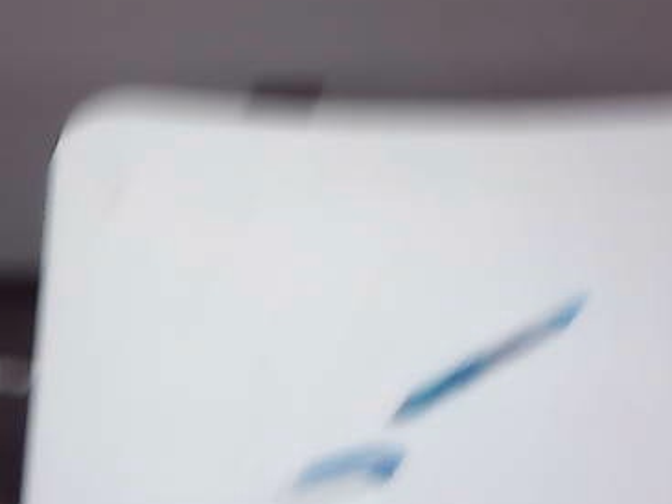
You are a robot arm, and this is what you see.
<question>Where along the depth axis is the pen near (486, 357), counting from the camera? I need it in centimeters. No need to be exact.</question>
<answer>48</answer>
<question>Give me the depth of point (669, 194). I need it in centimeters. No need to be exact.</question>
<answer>58</answer>
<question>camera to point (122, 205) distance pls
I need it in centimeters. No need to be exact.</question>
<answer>52</answer>
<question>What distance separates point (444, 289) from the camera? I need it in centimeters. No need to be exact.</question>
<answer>51</answer>
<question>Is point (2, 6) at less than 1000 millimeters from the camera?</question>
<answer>Yep.</answer>
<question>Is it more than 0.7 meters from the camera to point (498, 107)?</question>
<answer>Yep.</answer>
